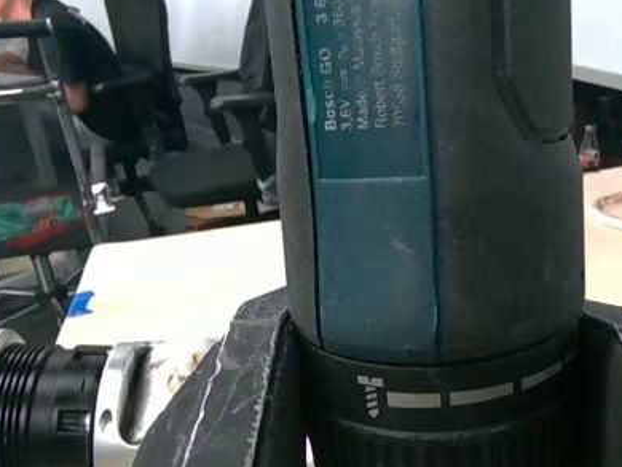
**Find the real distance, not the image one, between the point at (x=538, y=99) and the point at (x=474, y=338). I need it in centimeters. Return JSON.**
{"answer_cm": 2.7}

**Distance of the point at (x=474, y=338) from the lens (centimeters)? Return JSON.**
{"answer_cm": 6.8}

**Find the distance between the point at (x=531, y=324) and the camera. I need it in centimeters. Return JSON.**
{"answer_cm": 6.9}

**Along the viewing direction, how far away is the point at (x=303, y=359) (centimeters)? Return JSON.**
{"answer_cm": 7.9}

